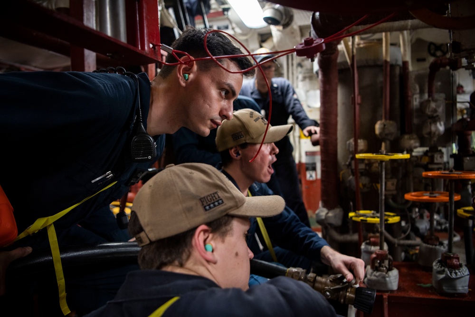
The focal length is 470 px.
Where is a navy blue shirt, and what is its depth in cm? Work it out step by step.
Pixel: (284, 228)
Opposite edges: (221, 170), (321, 261)
Span in the image = sqrt((321 - 221)^2 + (261 - 170)^2) = 135 px
Physical span ≈ 55.4 cm
Distance from the camera = focal length * physical span / span in the image = 470 * 55.4 / 135 = 192.9 cm
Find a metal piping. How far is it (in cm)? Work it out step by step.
Pixel: (329, 124)
Opposite edges: (327, 43), (329, 208)
Span in the image = sqrt((329 - 327)^2 + (208 - 43)^2) = 165 px
Physical span ≈ 92.6 cm
Distance from the camera = focal length * physical span / span in the image = 470 * 92.6 / 165 = 263.8 cm
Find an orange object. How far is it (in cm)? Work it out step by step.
Pixel: (430, 196)
Opposite edges: (404, 196), (460, 197)
Span in the image = sqrt((460 - 404)^2 + (197 - 196)^2) = 56 px
Physical span ≈ 25.8 cm
Distance from the camera = focal length * physical span / span in the image = 470 * 25.8 / 56 = 216.5 cm
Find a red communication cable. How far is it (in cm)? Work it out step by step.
Pixel: (259, 65)
Opposite edges: (164, 63), (394, 14)
Span in the image = sqrt((394 - 164)^2 + (63 - 14)^2) = 235 px
Physical span ≈ 67.0 cm
Distance from the camera = focal length * physical span / span in the image = 470 * 67.0 / 235 = 134.0 cm
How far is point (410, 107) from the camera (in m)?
2.777
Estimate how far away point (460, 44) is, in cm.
146.4
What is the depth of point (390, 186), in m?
2.561
